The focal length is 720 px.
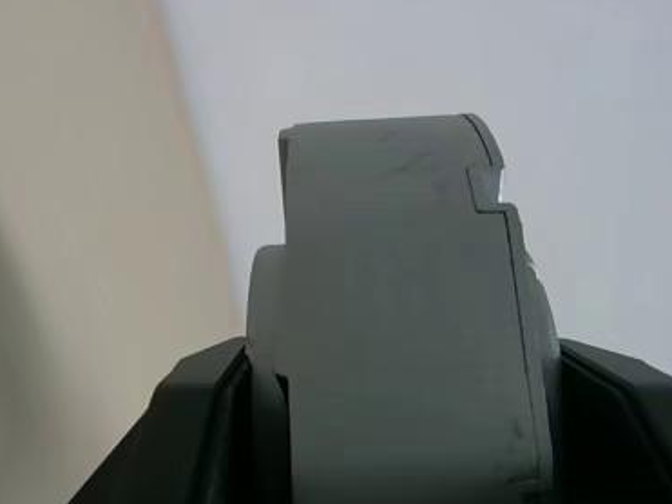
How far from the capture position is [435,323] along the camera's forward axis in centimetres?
8.4

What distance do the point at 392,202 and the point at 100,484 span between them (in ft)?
0.165

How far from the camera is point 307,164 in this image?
101 mm

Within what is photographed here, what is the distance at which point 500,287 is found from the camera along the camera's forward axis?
0.282ft

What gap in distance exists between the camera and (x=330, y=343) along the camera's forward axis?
82mm

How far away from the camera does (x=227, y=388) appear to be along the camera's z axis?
3.20 inches

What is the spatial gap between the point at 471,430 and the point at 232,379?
2.8cm

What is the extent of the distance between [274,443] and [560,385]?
36mm

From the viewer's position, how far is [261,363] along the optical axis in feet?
0.292

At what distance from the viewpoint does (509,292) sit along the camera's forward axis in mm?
86

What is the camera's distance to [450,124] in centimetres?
10.6

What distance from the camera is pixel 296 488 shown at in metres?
0.075

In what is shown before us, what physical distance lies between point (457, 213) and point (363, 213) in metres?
0.012

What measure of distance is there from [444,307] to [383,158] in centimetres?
2.7

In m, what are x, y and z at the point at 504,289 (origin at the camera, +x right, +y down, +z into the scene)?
(0.020, 0.005, 0.086)

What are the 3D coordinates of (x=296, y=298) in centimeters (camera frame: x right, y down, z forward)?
(-0.5, 0.6, 8.6)

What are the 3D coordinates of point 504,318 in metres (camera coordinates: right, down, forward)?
(0.020, 0.008, 0.084)
